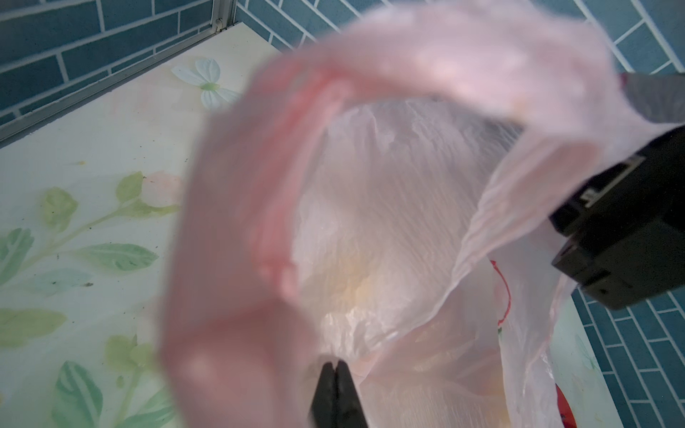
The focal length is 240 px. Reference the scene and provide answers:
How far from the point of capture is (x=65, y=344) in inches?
7.14

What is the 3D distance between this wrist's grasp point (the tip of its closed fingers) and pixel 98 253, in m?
0.24

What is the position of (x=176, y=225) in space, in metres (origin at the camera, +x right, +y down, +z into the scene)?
(-0.166, -0.009, 0.254)

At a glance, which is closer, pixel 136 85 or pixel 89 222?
pixel 89 222

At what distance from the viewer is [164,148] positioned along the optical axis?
29.0 cm

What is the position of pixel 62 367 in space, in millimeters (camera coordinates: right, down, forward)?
(-200, 91, 175)

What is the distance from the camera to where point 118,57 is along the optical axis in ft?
1.16

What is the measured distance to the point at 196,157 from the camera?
0.946 feet

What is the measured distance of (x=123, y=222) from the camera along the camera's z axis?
0.24 m

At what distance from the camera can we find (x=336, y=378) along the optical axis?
0.08 metres

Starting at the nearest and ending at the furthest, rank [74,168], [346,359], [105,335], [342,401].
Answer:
[342,401] < [346,359] < [105,335] < [74,168]

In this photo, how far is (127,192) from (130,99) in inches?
5.18

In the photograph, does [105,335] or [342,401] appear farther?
[105,335]

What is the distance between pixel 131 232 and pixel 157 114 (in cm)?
16.1

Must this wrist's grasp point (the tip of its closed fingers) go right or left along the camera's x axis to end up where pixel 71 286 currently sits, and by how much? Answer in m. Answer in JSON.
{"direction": "left", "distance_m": 0.216}

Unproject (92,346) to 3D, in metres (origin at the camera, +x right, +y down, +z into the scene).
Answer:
(-0.190, 0.082, 0.188)

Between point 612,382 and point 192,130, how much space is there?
3.546ft

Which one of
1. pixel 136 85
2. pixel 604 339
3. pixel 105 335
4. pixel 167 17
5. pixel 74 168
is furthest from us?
pixel 604 339

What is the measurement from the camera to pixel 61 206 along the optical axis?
0.22 m

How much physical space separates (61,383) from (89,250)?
0.322ft

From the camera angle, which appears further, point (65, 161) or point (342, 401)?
point (65, 161)

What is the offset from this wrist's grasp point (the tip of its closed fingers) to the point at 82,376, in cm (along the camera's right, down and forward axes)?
(-18.8, 4.8, 8.4)

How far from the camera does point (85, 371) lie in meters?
0.18

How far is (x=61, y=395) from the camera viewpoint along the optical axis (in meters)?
0.17

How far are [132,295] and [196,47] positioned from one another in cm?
38.9

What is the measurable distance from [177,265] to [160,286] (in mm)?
30

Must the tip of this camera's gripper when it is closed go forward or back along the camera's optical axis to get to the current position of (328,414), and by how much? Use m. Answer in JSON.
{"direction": "back", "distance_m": 0.027}
